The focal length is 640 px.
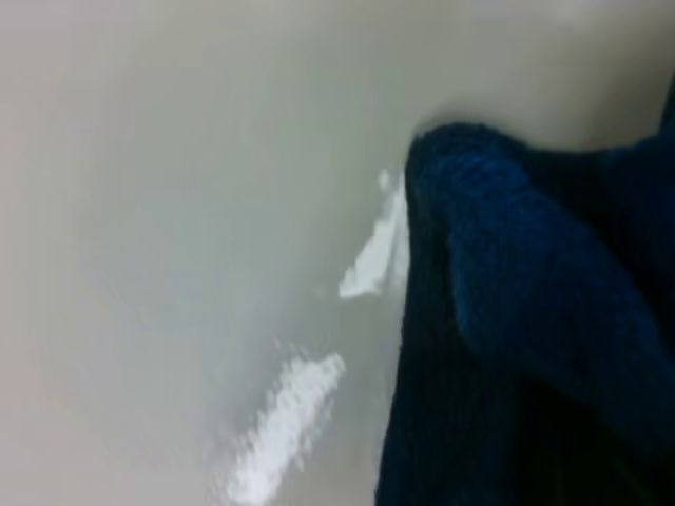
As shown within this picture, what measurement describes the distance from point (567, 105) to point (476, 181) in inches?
0.88

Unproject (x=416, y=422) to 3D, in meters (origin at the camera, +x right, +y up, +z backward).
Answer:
(0.018, -0.034, -0.134)

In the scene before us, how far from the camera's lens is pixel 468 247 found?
12.3cm

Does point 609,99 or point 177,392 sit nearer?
point 609,99

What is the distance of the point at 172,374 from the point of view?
144mm

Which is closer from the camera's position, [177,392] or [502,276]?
[502,276]

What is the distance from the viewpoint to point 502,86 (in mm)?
125

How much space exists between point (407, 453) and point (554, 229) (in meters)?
0.055

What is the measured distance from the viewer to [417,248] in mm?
137

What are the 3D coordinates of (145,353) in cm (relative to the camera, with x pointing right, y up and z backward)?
(-4.2, -2.1, -14.4)

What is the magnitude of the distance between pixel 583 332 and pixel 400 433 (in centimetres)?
4.6

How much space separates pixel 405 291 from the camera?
0.451 feet

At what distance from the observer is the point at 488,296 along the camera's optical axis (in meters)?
0.118

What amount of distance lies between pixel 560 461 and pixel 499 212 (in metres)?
0.047

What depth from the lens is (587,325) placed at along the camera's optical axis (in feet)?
0.359

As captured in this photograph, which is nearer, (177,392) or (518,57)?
(518,57)

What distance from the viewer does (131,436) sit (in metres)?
0.149

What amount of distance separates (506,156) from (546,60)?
19mm

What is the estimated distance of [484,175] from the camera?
0.126 meters

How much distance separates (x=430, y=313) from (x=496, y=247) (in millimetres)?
23

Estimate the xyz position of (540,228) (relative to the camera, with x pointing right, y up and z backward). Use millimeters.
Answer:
(38, 6, -118)
